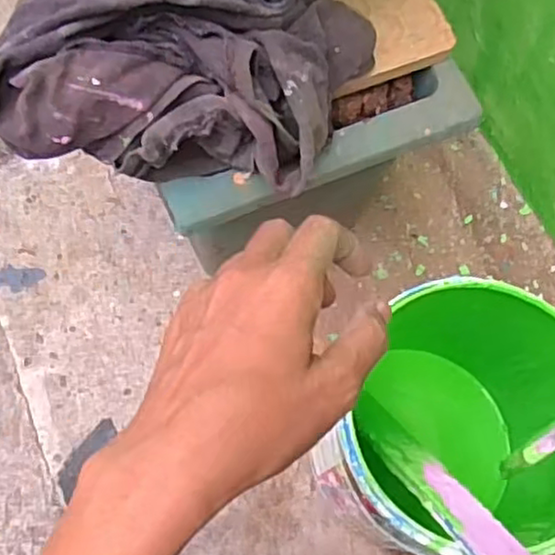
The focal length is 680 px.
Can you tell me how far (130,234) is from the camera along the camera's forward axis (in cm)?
68.4

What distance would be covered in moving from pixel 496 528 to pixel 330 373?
238 millimetres

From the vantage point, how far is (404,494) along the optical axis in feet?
1.531

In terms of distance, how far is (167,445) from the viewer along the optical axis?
21.8 centimetres

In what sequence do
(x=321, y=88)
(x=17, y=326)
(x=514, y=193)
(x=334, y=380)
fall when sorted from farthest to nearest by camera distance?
(x=514, y=193) > (x=17, y=326) > (x=321, y=88) > (x=334, y=380)

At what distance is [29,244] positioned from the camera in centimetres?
68.0

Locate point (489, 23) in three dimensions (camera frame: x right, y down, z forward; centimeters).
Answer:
(20.2, -24.2, 67.2)

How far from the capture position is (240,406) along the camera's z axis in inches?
8.87

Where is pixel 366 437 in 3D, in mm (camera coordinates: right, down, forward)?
(70, 125, 529)

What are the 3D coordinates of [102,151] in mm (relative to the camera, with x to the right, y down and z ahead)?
(-108, -77, 417)

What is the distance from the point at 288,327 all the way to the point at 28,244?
50.7cm

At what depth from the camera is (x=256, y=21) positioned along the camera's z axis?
16.07 inches

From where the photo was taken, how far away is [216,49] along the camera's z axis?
389 mm

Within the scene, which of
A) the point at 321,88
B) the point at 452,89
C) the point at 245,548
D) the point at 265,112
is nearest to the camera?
the point at 265,112

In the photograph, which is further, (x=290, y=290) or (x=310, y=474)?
(x=310, y=474)

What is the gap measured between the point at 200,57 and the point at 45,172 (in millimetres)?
377

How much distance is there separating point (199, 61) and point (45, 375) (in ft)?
1.195

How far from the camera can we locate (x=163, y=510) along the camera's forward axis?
0.677 feet

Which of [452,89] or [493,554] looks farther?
[452,89]

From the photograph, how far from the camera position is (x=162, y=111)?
0.393m

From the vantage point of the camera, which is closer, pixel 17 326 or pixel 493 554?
pixel 493 554

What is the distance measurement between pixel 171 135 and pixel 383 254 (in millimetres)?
355

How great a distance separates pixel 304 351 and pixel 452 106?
0.299 metres
